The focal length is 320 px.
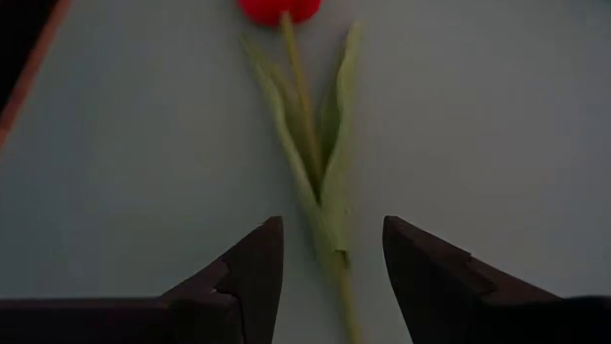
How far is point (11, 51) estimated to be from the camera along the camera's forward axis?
13.9 centimetres

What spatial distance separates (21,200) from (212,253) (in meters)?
0.08

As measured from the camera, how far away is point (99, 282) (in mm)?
138

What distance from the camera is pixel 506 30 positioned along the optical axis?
182 millimetres

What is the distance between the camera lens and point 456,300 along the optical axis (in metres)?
0.06

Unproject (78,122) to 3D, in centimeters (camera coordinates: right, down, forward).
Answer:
(-10.2, -2.2, 14.1)

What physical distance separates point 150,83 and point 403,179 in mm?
132

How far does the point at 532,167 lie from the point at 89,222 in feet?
0.75

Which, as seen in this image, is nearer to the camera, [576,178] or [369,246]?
[369,246]

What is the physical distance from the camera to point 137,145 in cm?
14.5

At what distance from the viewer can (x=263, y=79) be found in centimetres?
15.5

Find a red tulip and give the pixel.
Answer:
[280,6]

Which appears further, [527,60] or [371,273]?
[527,60]

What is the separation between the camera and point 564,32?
0.19 m

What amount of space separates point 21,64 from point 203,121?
3.24 inches

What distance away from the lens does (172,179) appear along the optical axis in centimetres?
14.6

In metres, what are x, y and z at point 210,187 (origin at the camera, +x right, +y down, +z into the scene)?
(-0.044, 0.007, 0.148)
